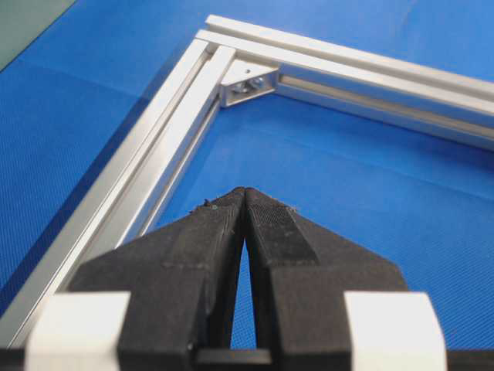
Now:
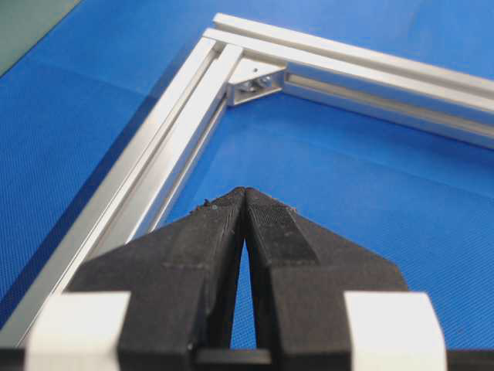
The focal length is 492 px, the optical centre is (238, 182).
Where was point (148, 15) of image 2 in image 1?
[141, 16]
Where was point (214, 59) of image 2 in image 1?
[206, 60]
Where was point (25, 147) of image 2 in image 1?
[17, 147]
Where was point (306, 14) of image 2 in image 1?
[299, 16]
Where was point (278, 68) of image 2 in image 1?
[270, 69]
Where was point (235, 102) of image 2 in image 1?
[227, 103]
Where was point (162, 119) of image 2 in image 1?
[155, 119]
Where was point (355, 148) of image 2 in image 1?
[348, 148]
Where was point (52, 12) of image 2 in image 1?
[44, 13]
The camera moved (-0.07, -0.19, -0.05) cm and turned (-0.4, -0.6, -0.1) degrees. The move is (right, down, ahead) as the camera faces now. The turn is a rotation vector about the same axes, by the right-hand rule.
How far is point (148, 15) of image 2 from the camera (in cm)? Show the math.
Match in image 1: (141, 16)
Lens distortion: small
With the camera's turn undone = (141, 16) rotated by (0.4, 0.6, 0.1) degrees = (146, 12)
Disparity in y = 12 - 15 = -3 px, too small to triangulate
Depth ~ 37.5 cm
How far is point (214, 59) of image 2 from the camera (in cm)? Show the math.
Match in image 1: (206, 60)
Lens distortion: small
With the camera's turn undone = (206, 60) rotated by (0.4, 0.6, 0.1) degrees = (211, 56)
Disparity in x = 211 - 214 = -3 px, too small to triangulate
Depth ~ 31.3 cm
